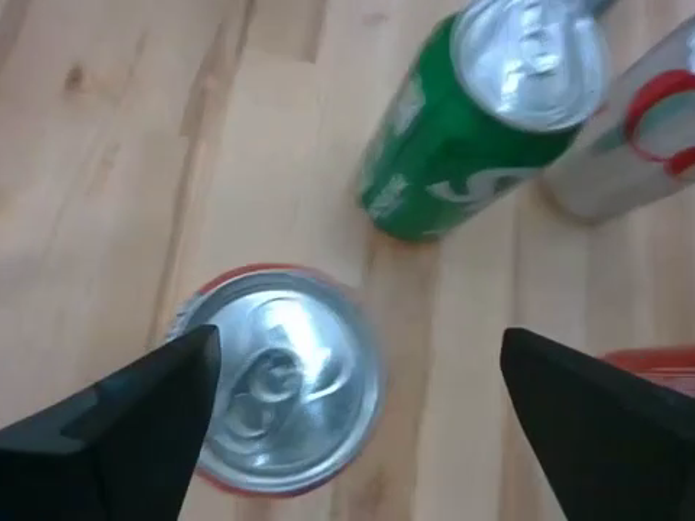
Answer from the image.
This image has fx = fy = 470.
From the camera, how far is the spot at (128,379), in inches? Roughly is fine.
3 in.

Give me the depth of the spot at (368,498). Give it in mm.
226 mm.

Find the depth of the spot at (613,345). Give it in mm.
273 mm.

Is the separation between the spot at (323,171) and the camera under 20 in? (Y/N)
Y.

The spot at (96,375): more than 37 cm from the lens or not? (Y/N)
N.

